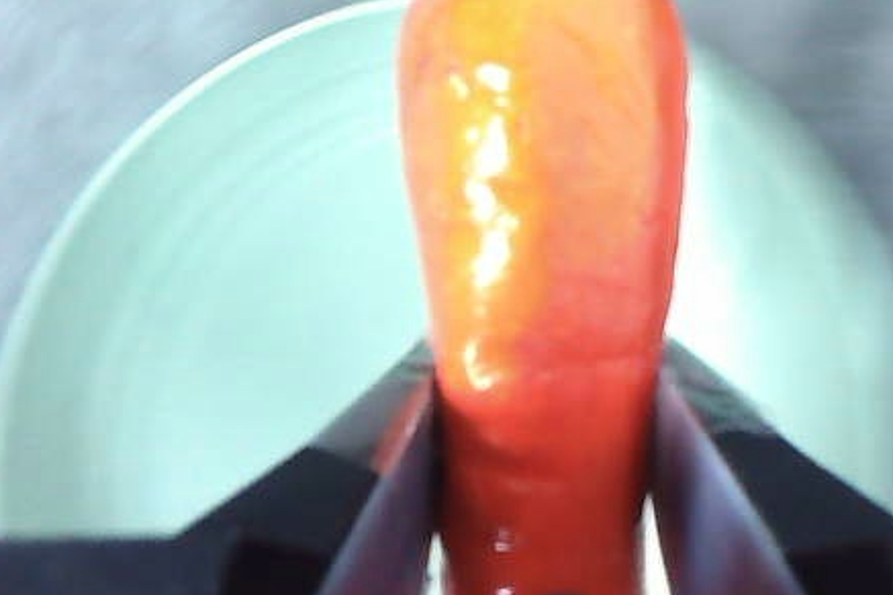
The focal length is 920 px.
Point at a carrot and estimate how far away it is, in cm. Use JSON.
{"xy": [542, 64], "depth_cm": 11.5}
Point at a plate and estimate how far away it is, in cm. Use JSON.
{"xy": [225, 289], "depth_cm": 24.1}
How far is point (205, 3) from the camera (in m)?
0.282
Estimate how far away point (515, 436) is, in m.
0.120
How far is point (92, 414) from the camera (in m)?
0.236
